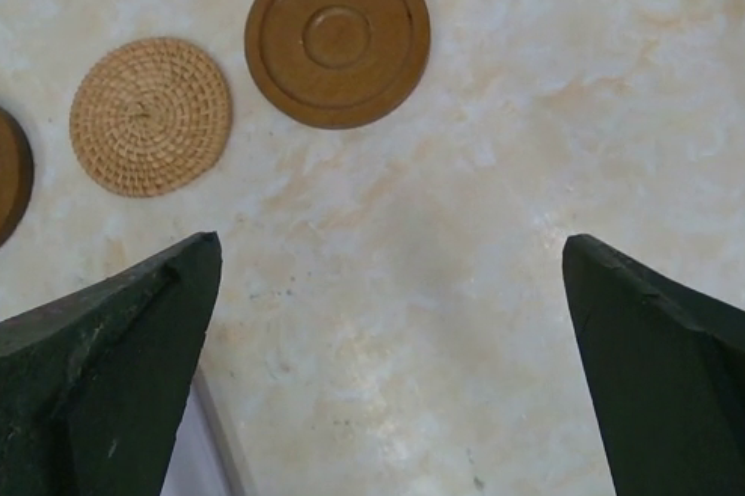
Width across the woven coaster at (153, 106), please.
9.9cm

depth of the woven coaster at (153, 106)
34.8cm

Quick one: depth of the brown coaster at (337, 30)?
34.5cm

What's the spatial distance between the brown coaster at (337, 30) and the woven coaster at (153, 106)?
11.8cm

